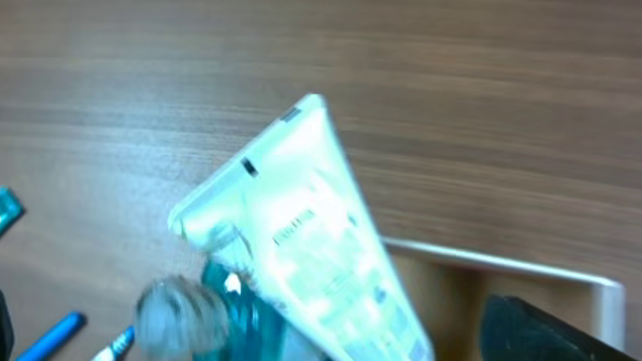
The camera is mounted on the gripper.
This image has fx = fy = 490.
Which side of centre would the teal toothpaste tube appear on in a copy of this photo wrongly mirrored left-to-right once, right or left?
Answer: Right
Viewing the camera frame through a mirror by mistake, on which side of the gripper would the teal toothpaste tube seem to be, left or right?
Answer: Right
